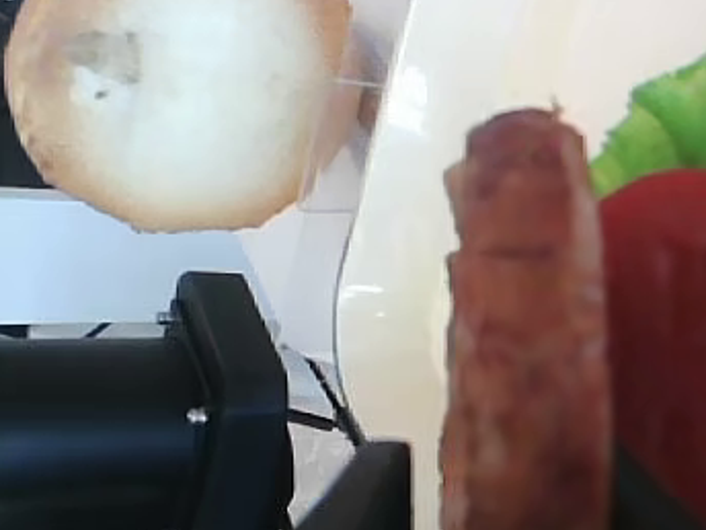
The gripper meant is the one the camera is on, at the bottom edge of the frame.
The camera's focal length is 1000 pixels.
From the fingertips, the distance to the patty at pixel (528, 520) comes to 0.024 metres.
